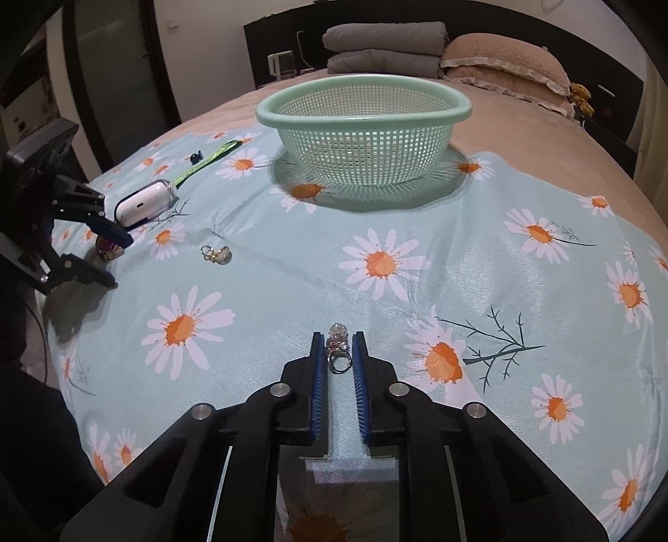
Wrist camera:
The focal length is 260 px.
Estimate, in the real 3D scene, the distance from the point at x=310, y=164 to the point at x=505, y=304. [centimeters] Approx. 18 centimeters
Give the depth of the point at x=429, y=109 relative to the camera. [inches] Approx. 10 inches
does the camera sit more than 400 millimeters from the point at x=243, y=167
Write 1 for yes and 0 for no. 0
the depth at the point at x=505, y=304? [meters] Approx. 0.13 meters
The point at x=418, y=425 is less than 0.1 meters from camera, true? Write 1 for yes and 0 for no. 1
